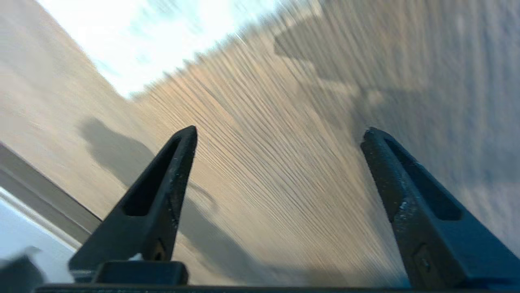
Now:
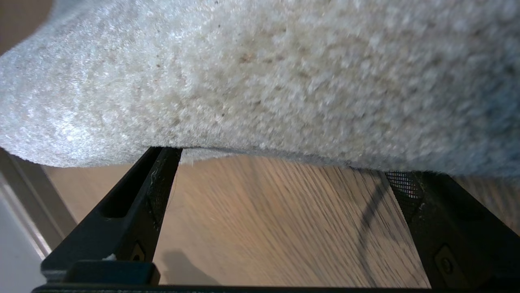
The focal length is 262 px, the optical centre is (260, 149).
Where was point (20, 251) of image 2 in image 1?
out of view
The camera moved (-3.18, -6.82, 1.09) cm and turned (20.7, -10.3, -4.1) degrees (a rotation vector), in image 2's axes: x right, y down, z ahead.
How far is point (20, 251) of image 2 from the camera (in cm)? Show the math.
In image 1: out of view, so can't triangulate
Depth by eye ≈ 45.0 cm
